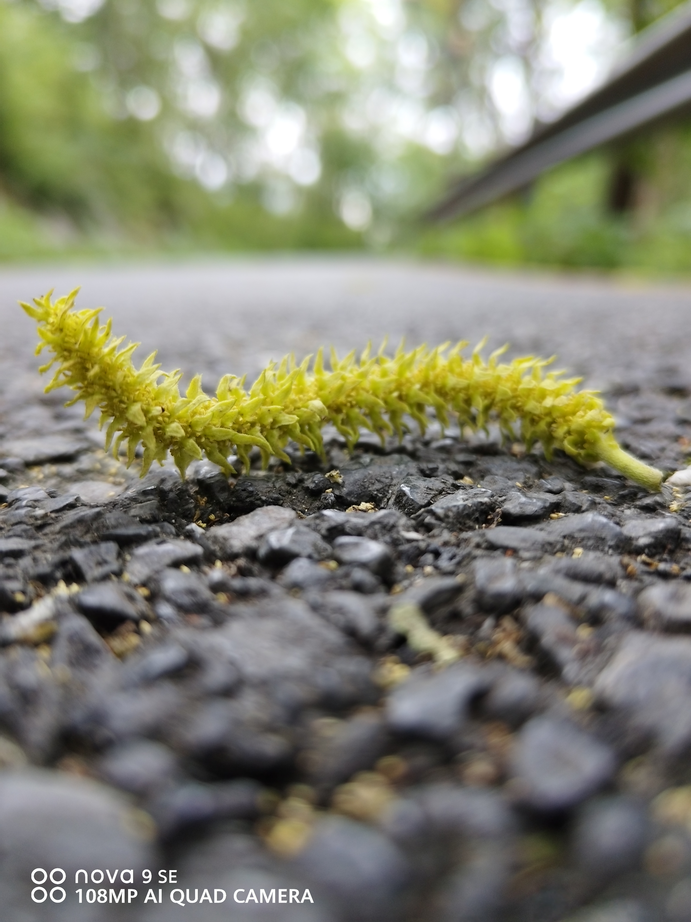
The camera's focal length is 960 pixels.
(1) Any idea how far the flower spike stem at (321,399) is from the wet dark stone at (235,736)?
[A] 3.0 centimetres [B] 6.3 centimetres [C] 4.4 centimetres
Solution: C
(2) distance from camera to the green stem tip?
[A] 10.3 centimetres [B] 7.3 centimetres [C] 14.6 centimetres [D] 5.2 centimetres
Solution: A
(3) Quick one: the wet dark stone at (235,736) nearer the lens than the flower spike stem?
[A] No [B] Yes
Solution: B
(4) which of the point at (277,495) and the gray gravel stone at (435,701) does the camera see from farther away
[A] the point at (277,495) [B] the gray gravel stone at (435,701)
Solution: A
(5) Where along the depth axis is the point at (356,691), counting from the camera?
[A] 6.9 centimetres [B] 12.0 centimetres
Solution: A
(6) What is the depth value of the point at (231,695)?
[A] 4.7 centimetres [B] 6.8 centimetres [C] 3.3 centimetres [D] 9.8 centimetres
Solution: B
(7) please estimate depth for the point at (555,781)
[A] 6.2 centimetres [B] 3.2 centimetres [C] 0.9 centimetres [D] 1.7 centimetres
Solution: A
